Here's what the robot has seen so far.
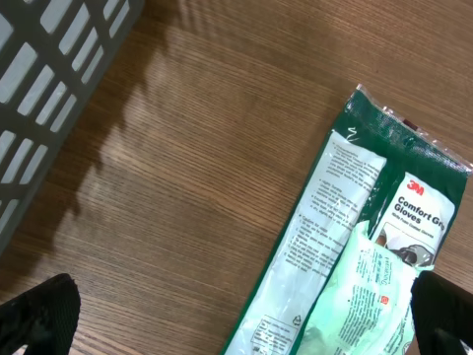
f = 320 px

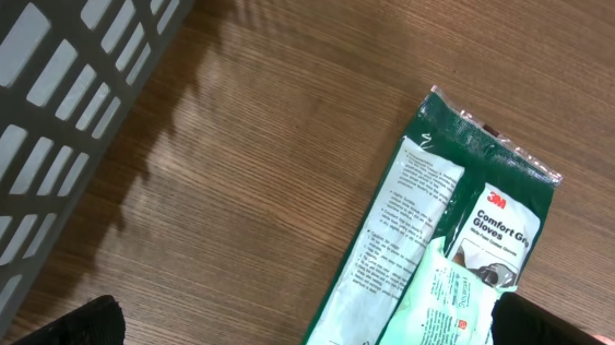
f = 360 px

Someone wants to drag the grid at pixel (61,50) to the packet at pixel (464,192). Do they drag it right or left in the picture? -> right
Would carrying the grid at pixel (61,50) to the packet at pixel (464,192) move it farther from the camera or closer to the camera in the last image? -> farther
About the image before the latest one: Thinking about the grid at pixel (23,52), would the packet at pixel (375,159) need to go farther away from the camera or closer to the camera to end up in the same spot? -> closer
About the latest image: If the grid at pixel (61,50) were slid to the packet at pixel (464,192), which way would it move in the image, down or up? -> down
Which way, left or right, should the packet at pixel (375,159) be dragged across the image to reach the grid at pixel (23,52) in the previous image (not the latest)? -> left
